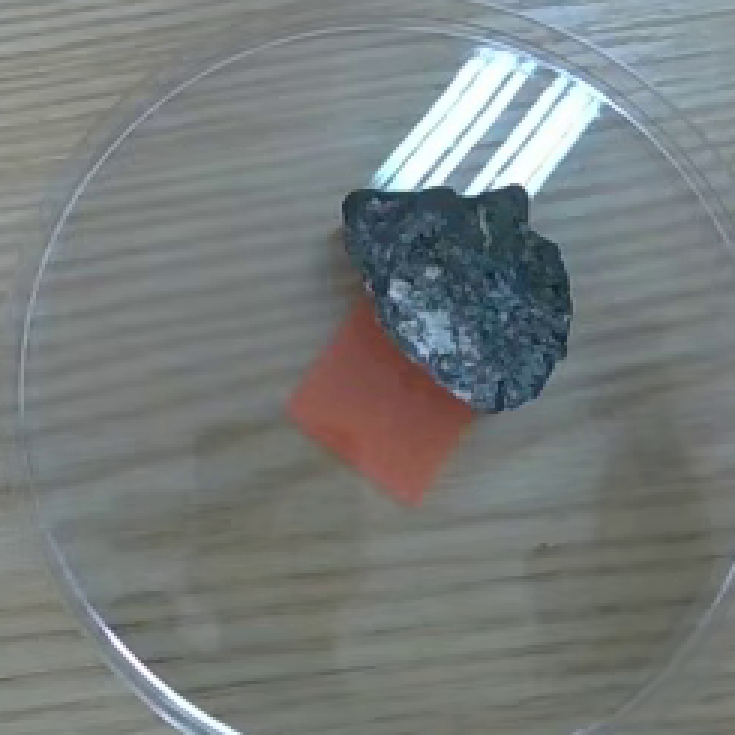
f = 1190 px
If a short strip of tape had to go all the way around its width, which is it more likely to reach around, the petri dish at <340, 637> or the dark grey mineral at <466, 283>?
the dark grey mineral

Which would be more likely to stick out past the edges of a small coaster if placed on it, the petri dish at <340, 637> or the dark grey mineral at <466, 283>?
the petri dish

